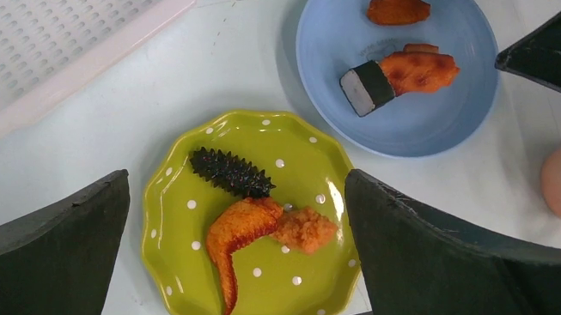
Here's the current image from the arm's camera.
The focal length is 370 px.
From the viewpoint of the camera, is the white perforated basket at 16,5 to the right or left of the blue plate at 423,123? Left.
To head to the white perforated basket at 16,5, should the blue plate at 423,123 move down or up in the image? Up.
